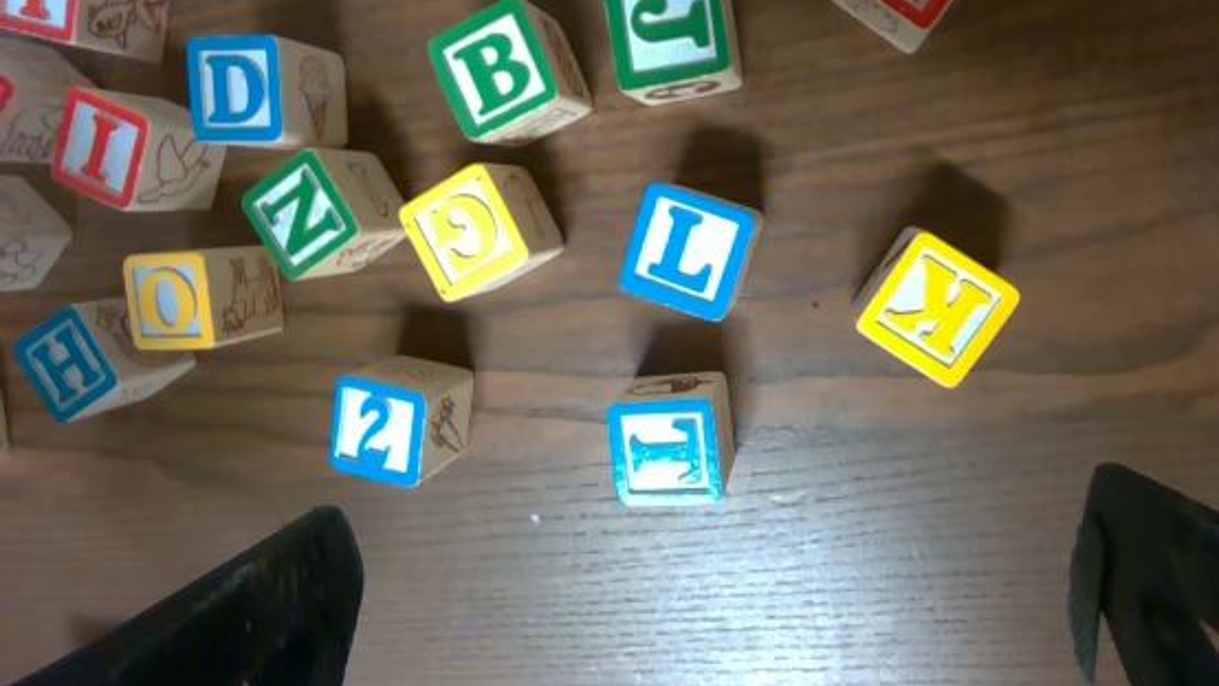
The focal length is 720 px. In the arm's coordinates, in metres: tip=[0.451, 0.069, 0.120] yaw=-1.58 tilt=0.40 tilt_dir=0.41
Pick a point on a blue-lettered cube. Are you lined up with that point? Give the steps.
Blue-lettered cube: pixel (696, 229)
Where the gripper would land: (768, 374)
Error right in the picture ≈ -0.017 m
Error up in the picture ≈ 0.044 m
Picture right, in the arm's axes = (cos(yaw), sin(yaw)) = (cos(-1.58), sin(-1.58)) = (-0.009, -1.000)
Picture up, in the arm's axes = (-sin(yaw), cos(yaw)) = (1.000, -0.009)
Move = error right · picture right + error up · picture up = -0.017 · (-0.009, -1.000) + 0.044 · (1.000, -0.009) = (0.044, 0.017) m
Target = tip + move = (0.451, 0.069) + (0.044, 0.017) = (0.495, 0.086) m
Distance to move = √(0.044² + 0.017²) = 0.047 m
Lined up (within 0.02 m)? 0.047 ≥ 0.02, so no
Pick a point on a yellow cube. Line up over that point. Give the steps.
Yellow cube: pixel (936, 304)
Where the gripper would land: (768, 374)
Error right in the picture ≈ 0.044 m
Error up in the picture ≈ 0.025 m
Picture right, in the arm's axes = (cos(yaw), sin(yaw)) = (cos(-1.58), sin(-1.58)) = (-0.009, -1.000)
Picture up, in the arm's axes = (-sin(yaw), cos(yaw)) = (1.000, -0.009)
Move = error right · picture right + error up · picture up = 0.044 · (-0.009, -1.000) + 0.025 · (1.000, -0.009) = (0.025, -0.044) m
Target = tip + move = (0.451, 0.069) + (0.025, -0.044) = (0.476, 0.025) m
Distance to move = √(0.025² + (-0.044)²) = 0.051 m
Already lined up (within 0.02 m)? 0.051 ≥ 0.02, so no
